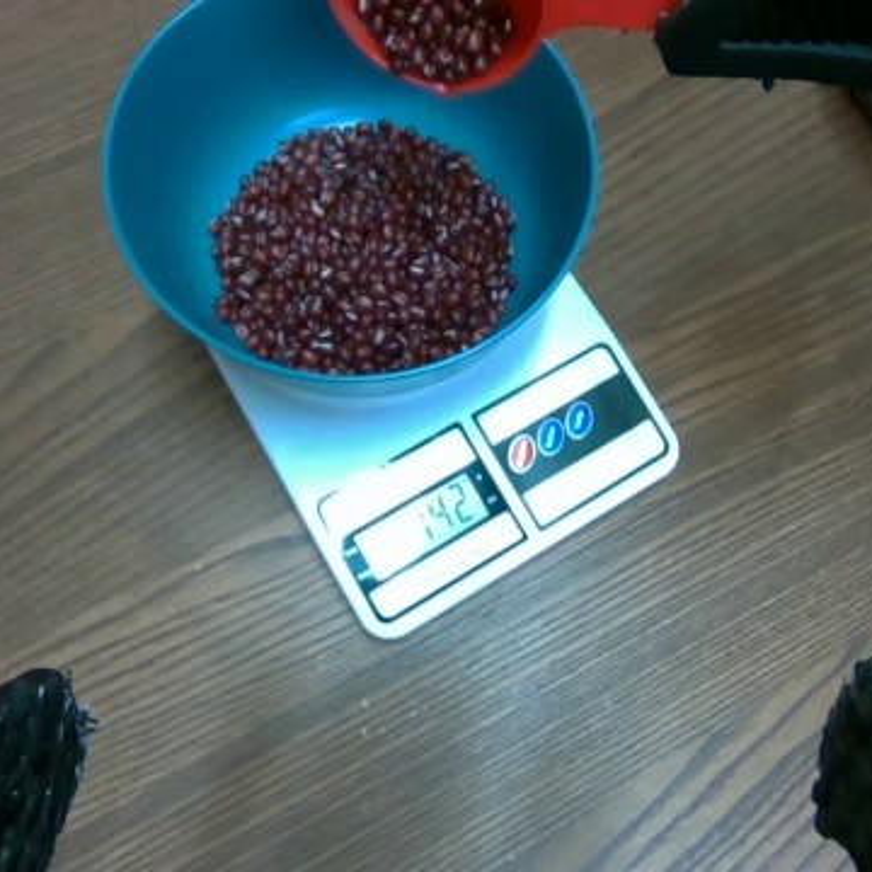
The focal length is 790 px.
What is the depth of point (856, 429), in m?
0.36
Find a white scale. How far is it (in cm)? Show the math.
Position in the image: (444, 475)
Edge pixels: (296, 503), (610, 329)
Span in pixels = √((610 − 296)² + (503 − 329)²) = 359 px
Actual span ≈ 15.1 cm
Distance = focal length × actual span ÷ span in pixels = 790 × 15.1 ÷ 359 = 33.2 cm
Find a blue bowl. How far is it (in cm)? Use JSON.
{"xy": [250, 73], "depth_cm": 31.2}
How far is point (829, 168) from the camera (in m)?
0.40
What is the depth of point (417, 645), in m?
0.32
